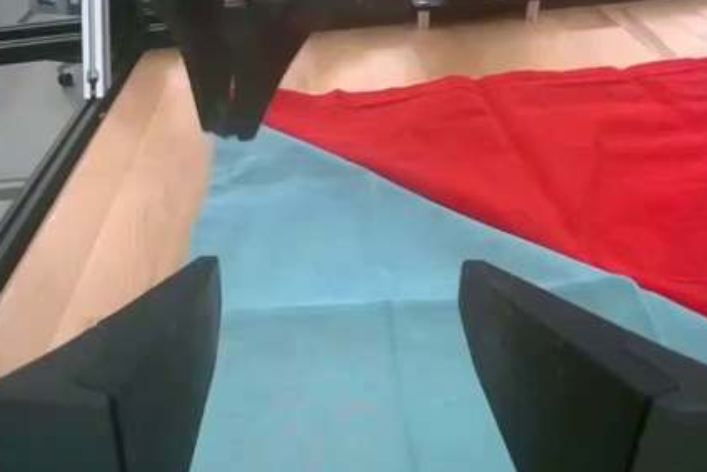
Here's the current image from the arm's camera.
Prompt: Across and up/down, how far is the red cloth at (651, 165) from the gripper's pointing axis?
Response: 207 mm to the right, 41 mm down.

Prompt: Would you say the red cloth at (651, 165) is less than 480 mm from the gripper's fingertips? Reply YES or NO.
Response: YES.

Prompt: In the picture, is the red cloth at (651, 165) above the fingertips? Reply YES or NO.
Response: YES.

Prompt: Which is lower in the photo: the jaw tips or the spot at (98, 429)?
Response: The spot at (98, 429).

